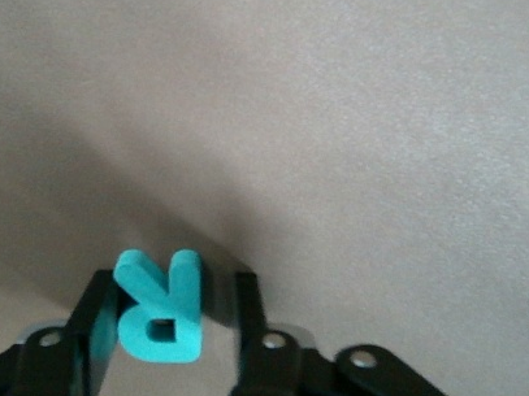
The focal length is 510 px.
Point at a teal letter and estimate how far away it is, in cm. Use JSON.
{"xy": [159, 331], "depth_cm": 15.0}
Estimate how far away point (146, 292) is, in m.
0.143
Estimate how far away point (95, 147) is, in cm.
14.6
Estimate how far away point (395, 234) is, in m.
0.152
